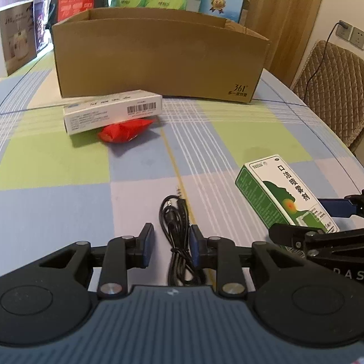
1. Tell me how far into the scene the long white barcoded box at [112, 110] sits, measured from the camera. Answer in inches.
8.6 inches
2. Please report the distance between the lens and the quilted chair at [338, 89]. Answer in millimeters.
622 millimeters
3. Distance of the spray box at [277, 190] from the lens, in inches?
7.2 inches
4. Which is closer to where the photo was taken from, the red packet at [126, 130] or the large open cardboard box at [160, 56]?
The red packet
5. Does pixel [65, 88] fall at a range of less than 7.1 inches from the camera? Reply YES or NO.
NO
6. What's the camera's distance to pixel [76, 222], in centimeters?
16.4 centimeters
